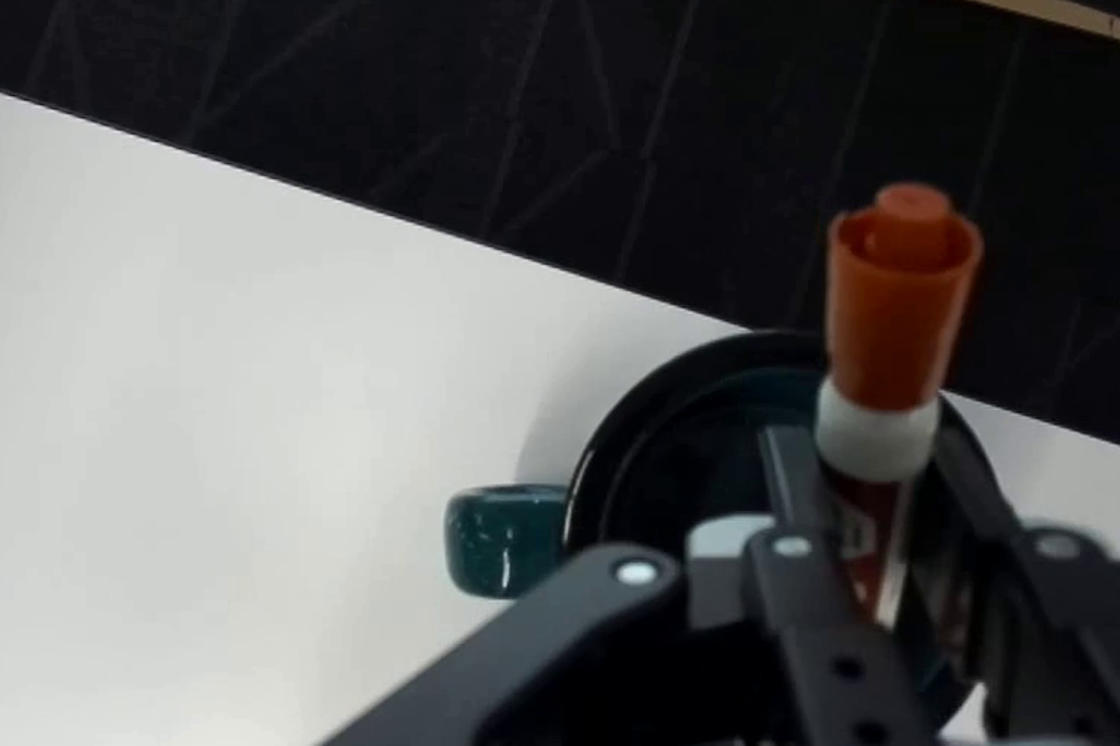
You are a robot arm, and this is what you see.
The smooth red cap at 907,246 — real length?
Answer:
About 31 millimetres
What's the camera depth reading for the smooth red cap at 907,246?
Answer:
About 143 millimetres
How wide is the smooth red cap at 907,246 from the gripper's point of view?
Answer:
About 18 millimetres
